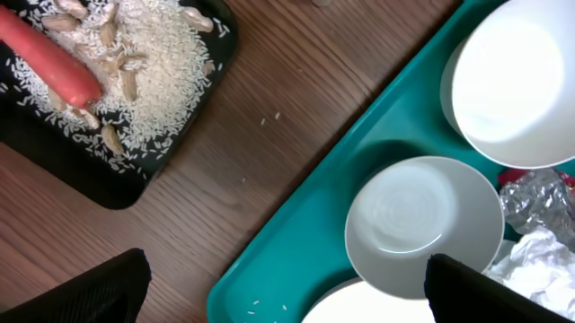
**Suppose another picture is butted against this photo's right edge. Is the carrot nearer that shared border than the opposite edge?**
no

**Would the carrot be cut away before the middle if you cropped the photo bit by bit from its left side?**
yes

